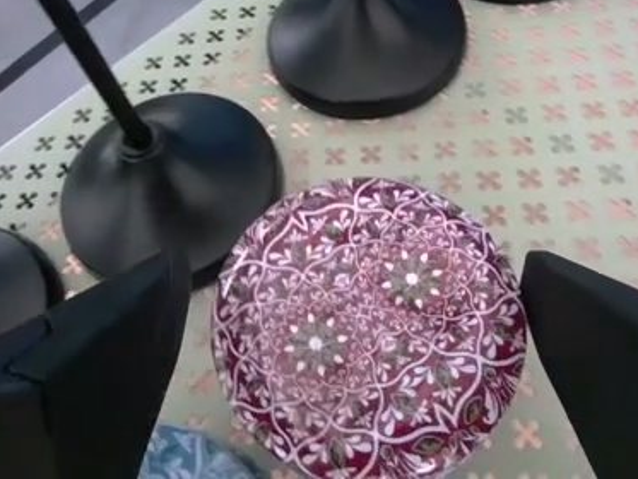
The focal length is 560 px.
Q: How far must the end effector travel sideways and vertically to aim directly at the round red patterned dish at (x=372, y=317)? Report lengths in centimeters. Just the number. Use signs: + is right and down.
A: (+0.2, +0.1)
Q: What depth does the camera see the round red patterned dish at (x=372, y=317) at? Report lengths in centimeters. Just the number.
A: 9.8
